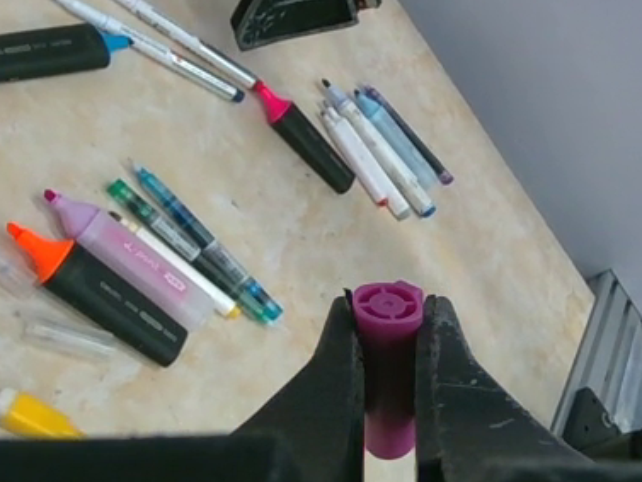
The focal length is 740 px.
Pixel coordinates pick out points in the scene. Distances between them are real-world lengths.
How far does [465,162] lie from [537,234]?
11.8cm

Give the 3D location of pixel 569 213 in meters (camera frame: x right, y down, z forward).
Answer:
(0.290, -0.032, 0.832)

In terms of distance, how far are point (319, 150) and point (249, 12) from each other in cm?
10.7

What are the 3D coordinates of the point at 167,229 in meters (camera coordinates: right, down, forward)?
(-0.082, -0.007, 0.413)

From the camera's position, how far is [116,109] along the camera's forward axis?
43.4cm

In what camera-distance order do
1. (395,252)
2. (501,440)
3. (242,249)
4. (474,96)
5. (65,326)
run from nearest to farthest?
(501,440) < (65,326) < (242,249) < (395,252) < (474,96)

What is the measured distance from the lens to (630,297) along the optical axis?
2.759 ft

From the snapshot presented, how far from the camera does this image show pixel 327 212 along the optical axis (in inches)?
20.79

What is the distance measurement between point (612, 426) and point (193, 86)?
1.597 feet

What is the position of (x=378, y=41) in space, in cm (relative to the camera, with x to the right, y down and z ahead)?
(5.5, -18.7, 68.4)

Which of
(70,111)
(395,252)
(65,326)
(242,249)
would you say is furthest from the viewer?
(395,252)

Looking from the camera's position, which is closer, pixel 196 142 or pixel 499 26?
pixel 196 142

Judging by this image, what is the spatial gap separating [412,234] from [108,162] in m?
0.26

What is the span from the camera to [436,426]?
0.265 feet

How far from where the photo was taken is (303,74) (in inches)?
22.76

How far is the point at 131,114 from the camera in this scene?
44.1cm

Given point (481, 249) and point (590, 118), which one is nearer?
point (481, 249)

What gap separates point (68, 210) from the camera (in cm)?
37.3

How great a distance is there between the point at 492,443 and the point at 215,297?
34.7cm

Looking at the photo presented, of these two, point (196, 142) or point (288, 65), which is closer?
point (196, 142)

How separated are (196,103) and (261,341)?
16.0 cm

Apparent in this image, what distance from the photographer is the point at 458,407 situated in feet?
0.29

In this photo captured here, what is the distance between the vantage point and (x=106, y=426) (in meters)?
0.35
